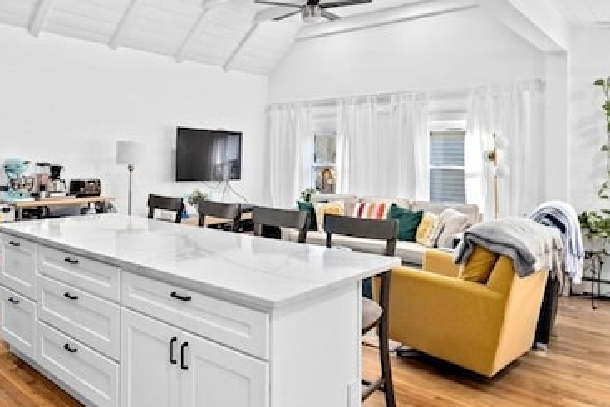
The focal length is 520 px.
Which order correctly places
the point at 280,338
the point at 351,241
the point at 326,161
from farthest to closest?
1. the point at 326,161
2. the point at 351,241
3. the point at 280,338

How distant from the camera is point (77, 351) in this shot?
2.67 metres

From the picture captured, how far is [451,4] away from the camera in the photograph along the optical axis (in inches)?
241

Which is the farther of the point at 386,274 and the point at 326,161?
the point at 326,161

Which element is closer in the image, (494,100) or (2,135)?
(2,135)

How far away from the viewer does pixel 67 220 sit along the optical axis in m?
3.63

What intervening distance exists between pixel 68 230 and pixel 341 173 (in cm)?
450

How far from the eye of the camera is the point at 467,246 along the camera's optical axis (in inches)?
135

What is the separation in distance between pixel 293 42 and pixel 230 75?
108 cm

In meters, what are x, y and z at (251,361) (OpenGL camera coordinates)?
(-0.20, -0.55, -1.89)

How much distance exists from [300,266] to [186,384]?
672mm

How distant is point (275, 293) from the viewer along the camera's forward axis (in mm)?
1885

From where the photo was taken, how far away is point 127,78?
598 cm

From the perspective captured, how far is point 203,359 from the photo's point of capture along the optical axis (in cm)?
203

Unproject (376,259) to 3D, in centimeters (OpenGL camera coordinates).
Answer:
(32, -26, -255)

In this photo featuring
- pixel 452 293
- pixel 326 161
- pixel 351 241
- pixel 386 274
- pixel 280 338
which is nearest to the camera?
pixel 280 338

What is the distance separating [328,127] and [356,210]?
1550mm

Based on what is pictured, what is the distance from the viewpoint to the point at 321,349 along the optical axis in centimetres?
212

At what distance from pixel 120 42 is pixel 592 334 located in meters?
5.40

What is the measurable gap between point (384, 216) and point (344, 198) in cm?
74

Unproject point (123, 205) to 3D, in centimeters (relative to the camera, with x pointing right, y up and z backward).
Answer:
(-223, -2, -614)

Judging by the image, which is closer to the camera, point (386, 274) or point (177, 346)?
point (177, 346)

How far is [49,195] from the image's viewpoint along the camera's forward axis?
16.4 feet
